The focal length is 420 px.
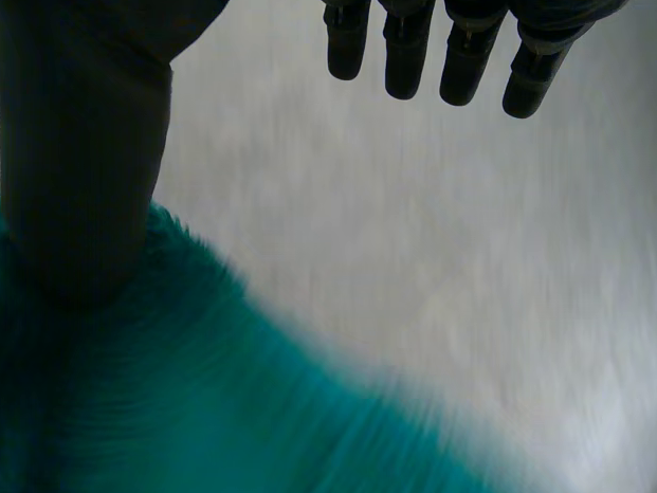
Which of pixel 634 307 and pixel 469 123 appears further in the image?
pixel 634 307

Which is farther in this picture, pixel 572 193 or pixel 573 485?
pixel 573 485

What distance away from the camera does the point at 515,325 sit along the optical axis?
1.014 meters

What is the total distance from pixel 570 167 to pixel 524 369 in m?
0.519

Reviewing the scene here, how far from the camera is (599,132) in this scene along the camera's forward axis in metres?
0.978

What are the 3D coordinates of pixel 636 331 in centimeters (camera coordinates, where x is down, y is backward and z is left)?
(26.8, -130.4, -96.9)

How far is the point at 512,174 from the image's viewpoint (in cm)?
88.2

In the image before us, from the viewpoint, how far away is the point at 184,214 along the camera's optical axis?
605mm

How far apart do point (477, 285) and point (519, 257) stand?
134 mm

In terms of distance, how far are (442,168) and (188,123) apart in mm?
467

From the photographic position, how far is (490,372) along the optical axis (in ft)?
3.330

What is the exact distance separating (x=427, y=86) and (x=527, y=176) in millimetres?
336

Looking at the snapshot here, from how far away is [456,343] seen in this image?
36.76 inches

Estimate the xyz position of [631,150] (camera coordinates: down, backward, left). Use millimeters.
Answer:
(-244, -1051, -771)

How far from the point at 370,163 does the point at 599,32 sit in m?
0.632

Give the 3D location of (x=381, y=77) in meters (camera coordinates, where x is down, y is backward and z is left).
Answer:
(-0.280, -0.688, -0.088)

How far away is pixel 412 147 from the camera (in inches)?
29.58

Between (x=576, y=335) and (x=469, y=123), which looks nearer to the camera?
(x=469, y=123)

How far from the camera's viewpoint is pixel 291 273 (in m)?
0.706

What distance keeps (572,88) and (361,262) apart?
620 mm

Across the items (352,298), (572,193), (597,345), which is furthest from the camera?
(597,345)

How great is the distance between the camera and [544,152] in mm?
910

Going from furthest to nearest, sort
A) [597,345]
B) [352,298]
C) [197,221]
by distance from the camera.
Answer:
[597,345]
[352,298]
[197,221]
